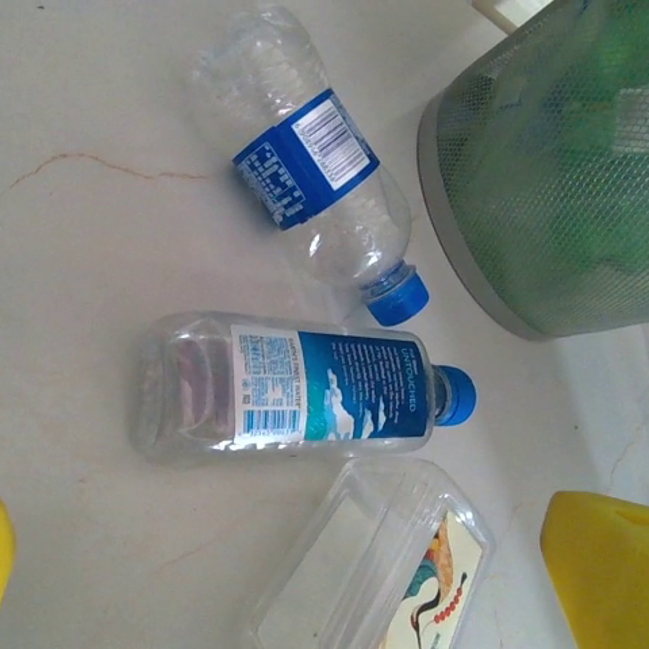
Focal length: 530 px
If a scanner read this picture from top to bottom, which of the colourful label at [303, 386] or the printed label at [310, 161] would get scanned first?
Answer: the printed label
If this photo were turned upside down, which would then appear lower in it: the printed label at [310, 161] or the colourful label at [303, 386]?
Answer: the printed label
